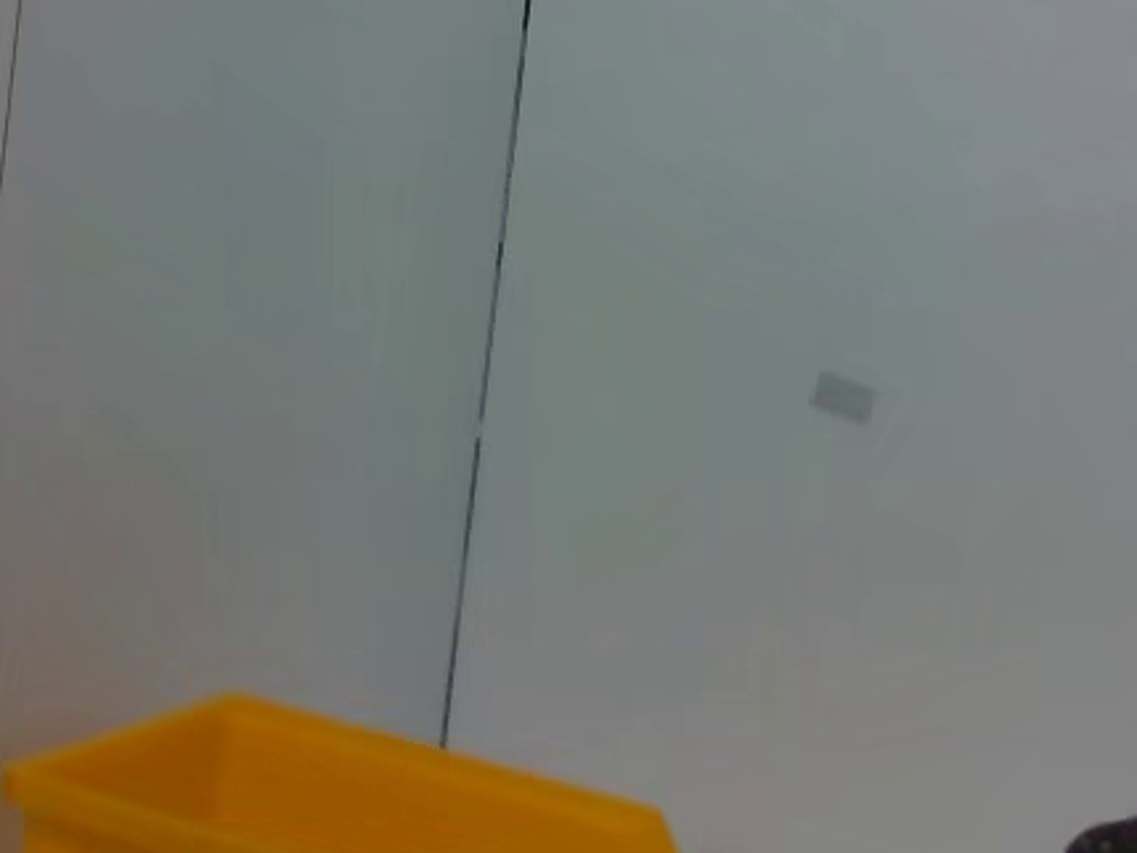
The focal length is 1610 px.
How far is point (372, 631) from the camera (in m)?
0.845
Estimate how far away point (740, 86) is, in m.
0.853
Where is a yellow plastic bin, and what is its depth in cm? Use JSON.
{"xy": [335, 822], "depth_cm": 61.4}
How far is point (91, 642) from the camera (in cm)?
64.9
